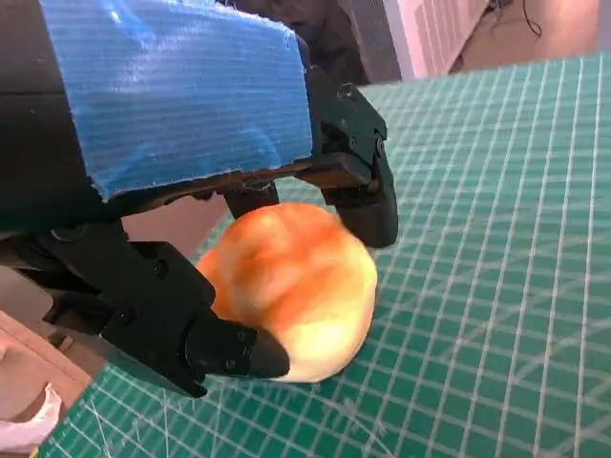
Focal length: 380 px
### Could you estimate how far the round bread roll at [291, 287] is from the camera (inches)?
approximately 5.1 in

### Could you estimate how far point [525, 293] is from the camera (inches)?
approximately 5.7 in

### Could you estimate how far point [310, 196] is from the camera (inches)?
approximately 9.8 in

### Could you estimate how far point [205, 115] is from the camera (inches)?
approximately 2.4 in

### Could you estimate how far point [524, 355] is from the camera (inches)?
approximately 5.1 in

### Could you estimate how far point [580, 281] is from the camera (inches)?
approximately 5.5 in

